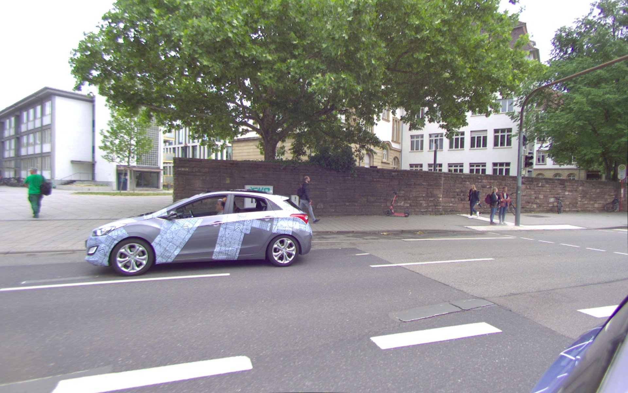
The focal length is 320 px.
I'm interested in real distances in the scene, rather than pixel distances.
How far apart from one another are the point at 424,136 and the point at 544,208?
64.6ft

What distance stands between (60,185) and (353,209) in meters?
36.1

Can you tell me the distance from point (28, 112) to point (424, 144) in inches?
2098

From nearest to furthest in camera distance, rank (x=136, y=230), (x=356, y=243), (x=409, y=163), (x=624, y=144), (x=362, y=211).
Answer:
(x=136, y=230)
(x=356, y=243)
(x=362, y=211)
(x=624, y=144)
(x=409, y=163)

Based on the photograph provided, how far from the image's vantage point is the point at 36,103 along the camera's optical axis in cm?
4198

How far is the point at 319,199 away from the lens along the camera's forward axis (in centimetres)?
1502

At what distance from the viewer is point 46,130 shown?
3971 cm

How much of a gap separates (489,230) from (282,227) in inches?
406

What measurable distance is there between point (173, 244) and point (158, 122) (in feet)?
47.6

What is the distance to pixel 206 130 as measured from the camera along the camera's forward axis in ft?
76.1

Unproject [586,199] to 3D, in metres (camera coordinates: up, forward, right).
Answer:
(-0.44, 23.31, 19.89)

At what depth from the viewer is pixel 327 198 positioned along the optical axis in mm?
15156

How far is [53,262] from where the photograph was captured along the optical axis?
21.0 ft

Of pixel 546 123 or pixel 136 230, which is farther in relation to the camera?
pixel 546 123

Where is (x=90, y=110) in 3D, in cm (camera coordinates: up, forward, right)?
(1007, 4140, -2801)

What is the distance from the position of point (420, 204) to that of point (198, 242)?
13816 mm

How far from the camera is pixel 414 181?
17.0 metres

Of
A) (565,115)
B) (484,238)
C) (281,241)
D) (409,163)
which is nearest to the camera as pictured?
(281,241)

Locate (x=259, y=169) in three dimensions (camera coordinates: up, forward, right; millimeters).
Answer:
(972, 13944, -2168)

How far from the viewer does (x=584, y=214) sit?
20.0 m

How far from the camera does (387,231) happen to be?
39.2ft

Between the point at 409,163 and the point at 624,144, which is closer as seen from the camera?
the point at 624,144
